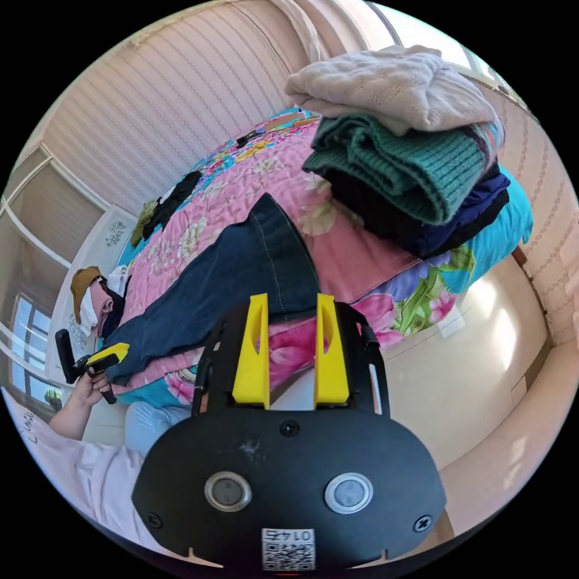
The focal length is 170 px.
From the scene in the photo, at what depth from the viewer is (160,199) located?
45.93 inches

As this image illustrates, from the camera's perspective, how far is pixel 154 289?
21.94 inches

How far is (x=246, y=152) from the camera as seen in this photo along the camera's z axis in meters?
0.761

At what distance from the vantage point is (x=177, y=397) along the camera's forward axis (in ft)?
1.299

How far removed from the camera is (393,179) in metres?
0.146

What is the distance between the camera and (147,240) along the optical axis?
93.3cm

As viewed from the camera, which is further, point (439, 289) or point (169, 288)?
point (169, 288)

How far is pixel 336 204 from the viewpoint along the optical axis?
32.4 centimetres

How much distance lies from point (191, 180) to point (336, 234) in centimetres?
124.3

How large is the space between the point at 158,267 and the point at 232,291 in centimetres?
57.0

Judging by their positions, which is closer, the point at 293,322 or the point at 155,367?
the point at 293,322

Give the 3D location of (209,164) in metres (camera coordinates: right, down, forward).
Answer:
(-0.628, -1.029, 1.013)

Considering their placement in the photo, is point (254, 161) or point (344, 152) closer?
point (344, 152)

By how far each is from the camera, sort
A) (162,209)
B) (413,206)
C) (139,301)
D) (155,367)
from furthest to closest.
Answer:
(162,209) > (139,301) > (155,367) > (413,206)

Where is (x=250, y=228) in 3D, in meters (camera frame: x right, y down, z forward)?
(-0.091, -0.158, 0.379)

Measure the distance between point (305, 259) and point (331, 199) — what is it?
0.169 m

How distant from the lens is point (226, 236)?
390mm

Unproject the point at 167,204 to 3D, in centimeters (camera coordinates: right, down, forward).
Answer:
(-88.9, -65.6, 94.0)

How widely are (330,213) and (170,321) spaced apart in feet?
1.578

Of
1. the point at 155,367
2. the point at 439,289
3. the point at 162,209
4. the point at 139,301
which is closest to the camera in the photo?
the point at 439,289

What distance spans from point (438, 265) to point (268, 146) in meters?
0.918

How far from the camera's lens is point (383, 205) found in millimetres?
189

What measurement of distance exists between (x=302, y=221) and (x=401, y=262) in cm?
21.6
